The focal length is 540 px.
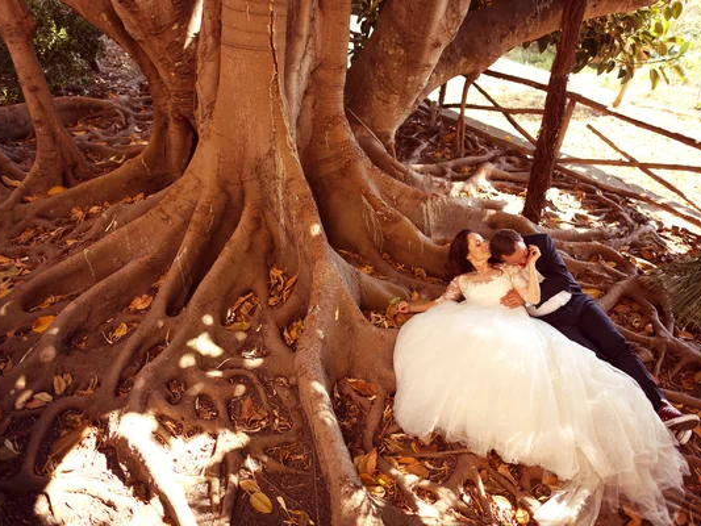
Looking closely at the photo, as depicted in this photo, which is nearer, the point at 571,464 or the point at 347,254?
the point at 571,464

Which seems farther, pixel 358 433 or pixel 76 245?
pixel 76 245

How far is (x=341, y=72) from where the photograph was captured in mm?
3968

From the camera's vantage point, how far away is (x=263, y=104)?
11.2 feet

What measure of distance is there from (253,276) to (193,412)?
1.03 meters

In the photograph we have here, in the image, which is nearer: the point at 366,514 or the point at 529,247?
the point at 366,514

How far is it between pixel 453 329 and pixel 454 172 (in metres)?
3.31

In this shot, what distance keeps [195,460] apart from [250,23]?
2479 mm

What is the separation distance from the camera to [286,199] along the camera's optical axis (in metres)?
3.56

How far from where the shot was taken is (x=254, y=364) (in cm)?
311

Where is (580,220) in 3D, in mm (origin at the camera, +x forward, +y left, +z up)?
(5587, -2387, 443)

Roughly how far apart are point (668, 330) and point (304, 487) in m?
2.88

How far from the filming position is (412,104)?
16.8ft

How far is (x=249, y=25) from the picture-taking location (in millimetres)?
3245

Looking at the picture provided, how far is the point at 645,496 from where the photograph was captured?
255 cm

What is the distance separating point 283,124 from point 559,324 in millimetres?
2132

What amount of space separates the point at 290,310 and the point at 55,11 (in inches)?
249

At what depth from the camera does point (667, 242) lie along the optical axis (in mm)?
5484

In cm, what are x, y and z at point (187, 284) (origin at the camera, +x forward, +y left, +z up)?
(350, 105, -14)

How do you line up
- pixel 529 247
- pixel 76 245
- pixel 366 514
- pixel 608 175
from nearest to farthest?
pixel 366 514 < pixel 529 247 < pixel 76 245 < pixel 608 175

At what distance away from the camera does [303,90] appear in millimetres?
3867

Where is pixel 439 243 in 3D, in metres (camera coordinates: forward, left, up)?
(4.03, -0.67, 0.14)

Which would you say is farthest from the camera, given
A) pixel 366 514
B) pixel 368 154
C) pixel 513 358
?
pixel 368 154
